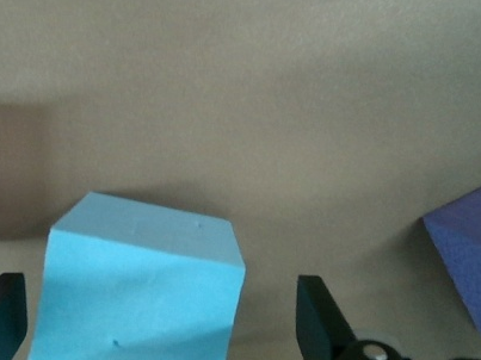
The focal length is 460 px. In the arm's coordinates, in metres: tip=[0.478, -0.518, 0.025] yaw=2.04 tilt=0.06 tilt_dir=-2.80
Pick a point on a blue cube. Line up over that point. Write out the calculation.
Blue cube: pixel (134, 312)
Going straight down, the gripper lands at: (160, 301)
Error right in the picture ~ -0.006 m
Error up in the picture ~ 0.008 m (measured in the arm's xy plane; from this camera angle, the point appears below the landing spot)
Picture right, in the arm's axes = (cos(yaw), sin(yaw)) = (cos(2.04), sin(2.04)) = (-0.452, 0.892)
Picture up, in the arm's axes = (-sin(yaw), cos(yaw)) = (-0.892, -0.452)
Move = error right * picture right + error up * picture up = -0.006 * (-0.452, 0.892) + 0.008 * (-0.892, -0.452) = (-0.004, -0.009) m
Target = tip + move = (0.478, -0.518) + (-0.004, -0.009) = (0.474, -0.527) m
Distance to move = sqrt((-0.004)**2 + (-0.009)**2) = 0.010 m
Lined up before the move (within 0.02 m)? 0.010 < 0.02, so yes
